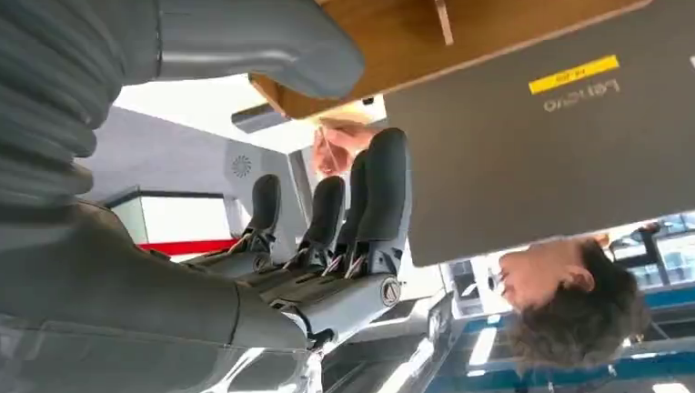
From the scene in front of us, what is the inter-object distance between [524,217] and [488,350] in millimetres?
5108

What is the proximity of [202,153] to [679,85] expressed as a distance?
288.3cm

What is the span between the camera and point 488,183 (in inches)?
14.05

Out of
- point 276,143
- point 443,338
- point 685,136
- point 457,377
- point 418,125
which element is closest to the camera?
point 685,136

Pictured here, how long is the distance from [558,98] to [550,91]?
10 mm

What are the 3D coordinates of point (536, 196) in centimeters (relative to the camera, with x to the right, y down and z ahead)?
(16.4, 0.0, 33.5)

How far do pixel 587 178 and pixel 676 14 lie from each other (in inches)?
6.46

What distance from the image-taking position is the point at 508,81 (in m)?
0.377

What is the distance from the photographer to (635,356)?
3.487 metres

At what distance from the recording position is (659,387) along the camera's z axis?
2881 mm

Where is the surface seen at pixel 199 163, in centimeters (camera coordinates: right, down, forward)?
(-112.8, -25.3, 305.0)

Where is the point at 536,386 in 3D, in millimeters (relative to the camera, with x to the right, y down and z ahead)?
(1860, 1870, 3748)

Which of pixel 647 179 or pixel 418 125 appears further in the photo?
pixel 418 125

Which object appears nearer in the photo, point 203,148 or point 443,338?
point 203,148

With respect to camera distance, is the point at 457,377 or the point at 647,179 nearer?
the point at 647,179

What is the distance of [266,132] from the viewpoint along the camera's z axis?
0.625 metres

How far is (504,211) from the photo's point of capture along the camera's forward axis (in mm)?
344

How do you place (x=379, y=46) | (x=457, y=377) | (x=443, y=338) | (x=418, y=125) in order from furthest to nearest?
(x=443, y=338) → (x=457, y=377) → (x=418, y=125) → (x=379, y=46)

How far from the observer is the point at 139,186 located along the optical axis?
10.553 ft

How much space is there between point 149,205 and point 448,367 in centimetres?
373.0

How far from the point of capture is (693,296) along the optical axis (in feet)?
16.442

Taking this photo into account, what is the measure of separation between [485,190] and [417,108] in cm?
11.5

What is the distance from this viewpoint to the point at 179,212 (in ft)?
11.832
